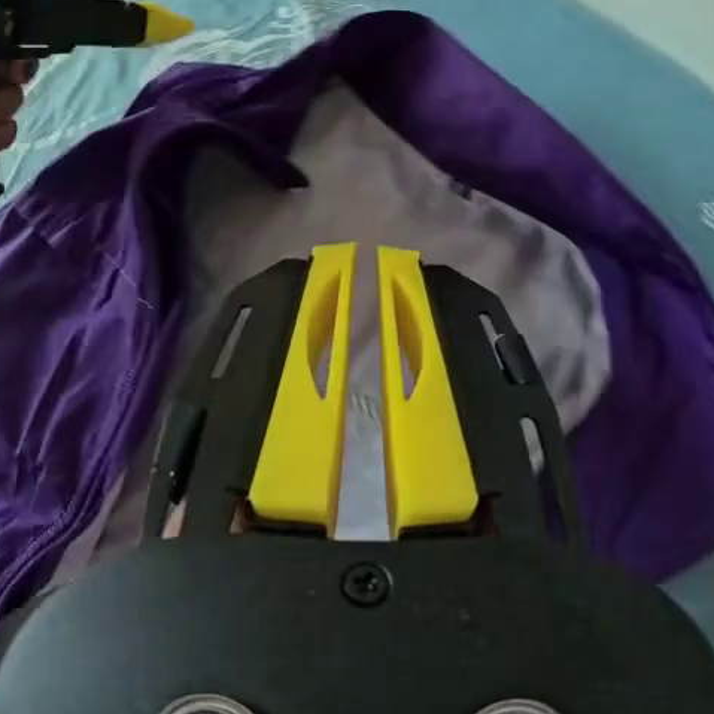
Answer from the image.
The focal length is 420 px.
Looking through the camera, point [272, 434] is about 7.4 centimetres away.
Looking through the camera, point [63, 261] is about 28.9 centimetres away.
Looking through the camera, point [100, 362] is about 27.6 centimetres away.
Looking through the camera, point [438, 163] is about 28.3 centimetres away.
Looking through the camera, point [334, 112] is about 29.7 centimetres away.
Looking through the camera, point [567, 367] is about 24.7 centimetres away.
Point [543, 143] is at a depth of 22.9 centimetres.
